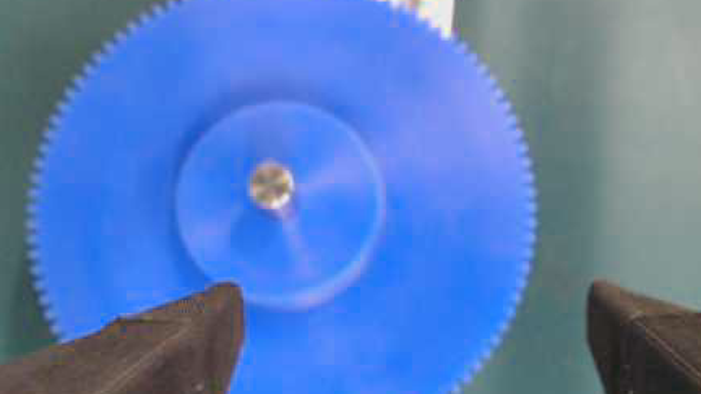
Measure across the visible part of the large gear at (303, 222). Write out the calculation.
True span ≈ 15.0 cm
Edge pixels: (90, 65), (486, 357)
Apparent span = sqrt((486 - 90)^2 + (357 - 65)^2) = 492 px
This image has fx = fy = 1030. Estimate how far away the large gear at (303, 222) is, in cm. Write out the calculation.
Depth = focal length * true span / apparent span = 1030 * 15.0 / 492 = 31.4 cm
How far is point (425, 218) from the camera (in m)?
0.308
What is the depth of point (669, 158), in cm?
37.0
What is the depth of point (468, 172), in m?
0.311
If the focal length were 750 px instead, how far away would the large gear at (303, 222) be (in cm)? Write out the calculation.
Depth = focal length * true span / apparent span = 750 * 15.0 / 492 = 22.9 cm
